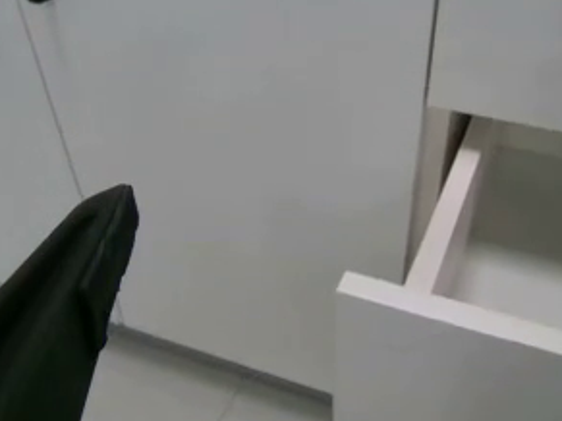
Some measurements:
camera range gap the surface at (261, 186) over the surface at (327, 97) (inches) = 3.3
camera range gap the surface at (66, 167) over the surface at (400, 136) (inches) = 7.5
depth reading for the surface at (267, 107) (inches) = 21.7
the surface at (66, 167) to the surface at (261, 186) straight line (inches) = 9.3
